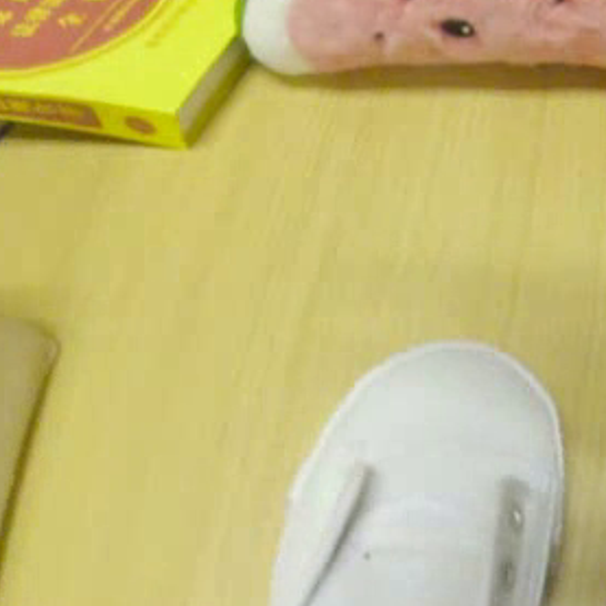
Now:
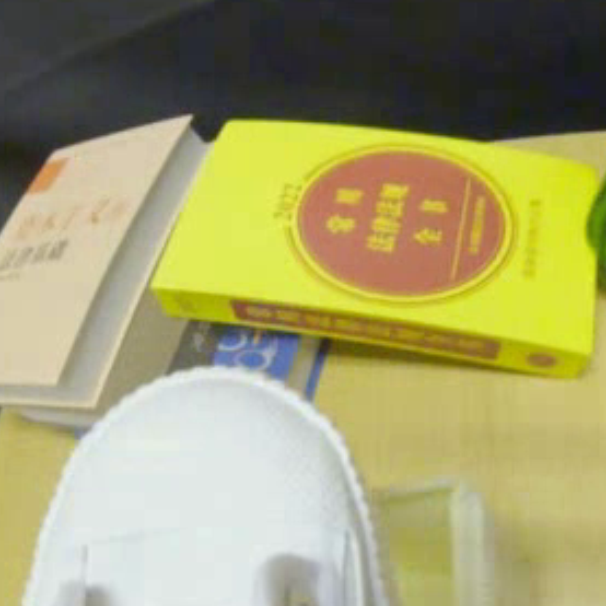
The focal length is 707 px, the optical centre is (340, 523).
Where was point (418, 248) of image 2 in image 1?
[57, 30]
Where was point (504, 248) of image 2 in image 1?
[140, 24]
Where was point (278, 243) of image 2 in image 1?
out of view
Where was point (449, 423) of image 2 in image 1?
[54, 202]
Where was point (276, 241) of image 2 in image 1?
out of view
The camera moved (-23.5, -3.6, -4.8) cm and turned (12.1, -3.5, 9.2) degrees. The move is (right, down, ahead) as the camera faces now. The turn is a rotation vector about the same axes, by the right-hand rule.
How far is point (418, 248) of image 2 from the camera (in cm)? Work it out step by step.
Match in image 1: (57, 30)
Lens distortion: too large to triangulate
Depth by eye ≈ 39.3 cm
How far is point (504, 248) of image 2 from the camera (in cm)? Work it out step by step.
Match in image 1: (140, 24)
Lens distortion: too large to triangulate
Depth by eye ≈ 39.0 cm
